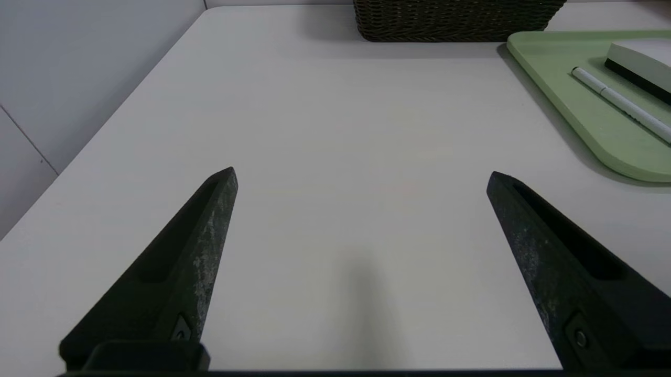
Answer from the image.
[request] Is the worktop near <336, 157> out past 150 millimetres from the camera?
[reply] Yes.
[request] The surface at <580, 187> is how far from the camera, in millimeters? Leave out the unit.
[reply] 242
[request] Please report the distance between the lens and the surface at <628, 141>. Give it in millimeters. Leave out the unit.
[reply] 275
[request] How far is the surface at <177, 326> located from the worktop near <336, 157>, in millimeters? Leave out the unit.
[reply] 208
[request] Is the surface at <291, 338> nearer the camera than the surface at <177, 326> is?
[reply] No.
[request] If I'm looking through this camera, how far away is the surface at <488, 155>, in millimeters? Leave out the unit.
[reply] 269
